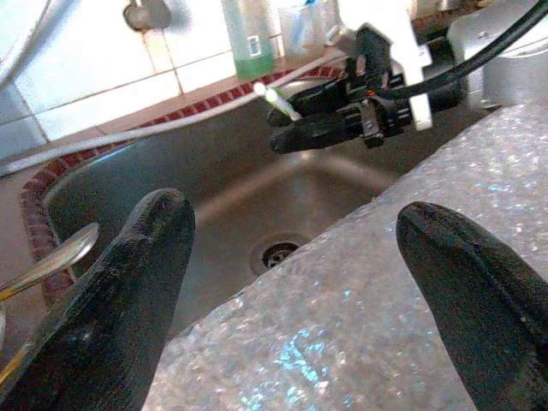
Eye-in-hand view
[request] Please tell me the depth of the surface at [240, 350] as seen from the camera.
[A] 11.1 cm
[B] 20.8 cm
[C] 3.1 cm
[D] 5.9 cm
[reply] A
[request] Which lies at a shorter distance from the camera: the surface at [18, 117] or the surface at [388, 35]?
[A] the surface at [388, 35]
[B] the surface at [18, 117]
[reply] A
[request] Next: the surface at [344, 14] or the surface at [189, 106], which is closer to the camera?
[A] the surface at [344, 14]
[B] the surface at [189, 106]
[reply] A
